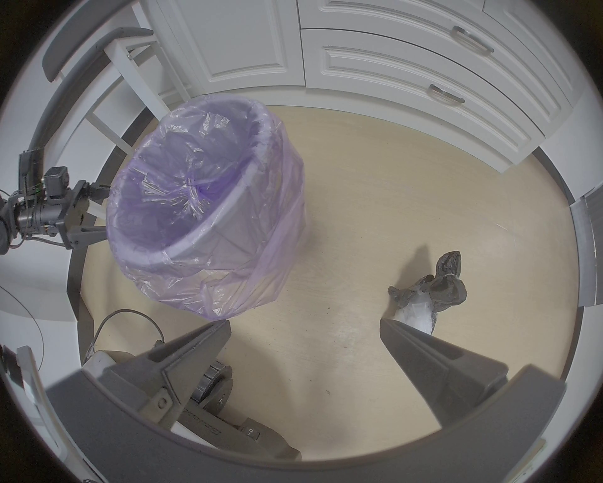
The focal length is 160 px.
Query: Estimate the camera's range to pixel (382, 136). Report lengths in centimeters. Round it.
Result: 41 cm
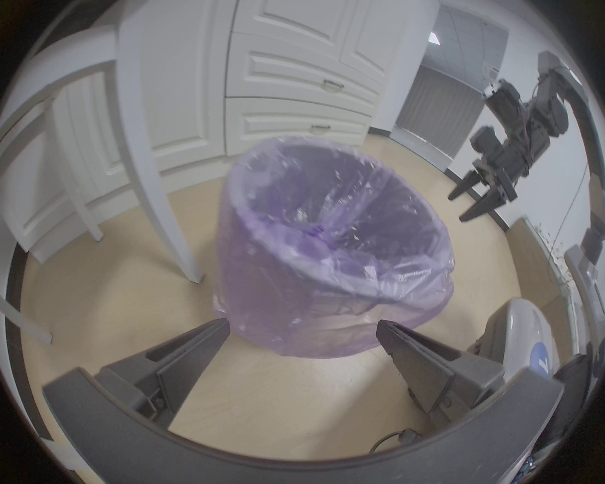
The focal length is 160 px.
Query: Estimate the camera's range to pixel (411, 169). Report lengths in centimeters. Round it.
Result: 117 cm
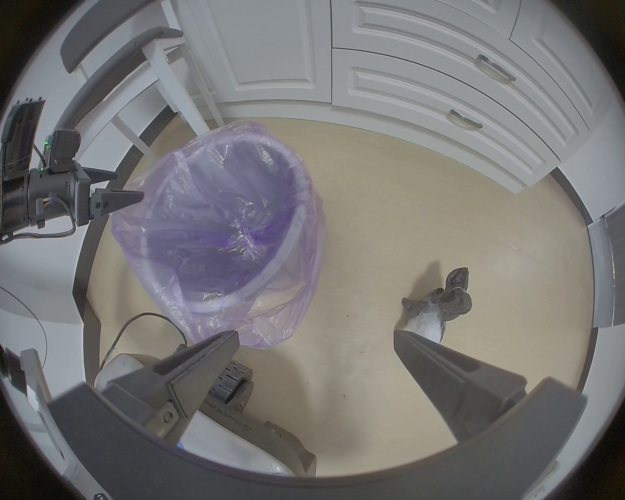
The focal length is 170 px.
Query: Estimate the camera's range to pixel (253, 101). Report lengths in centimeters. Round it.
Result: 49 cm
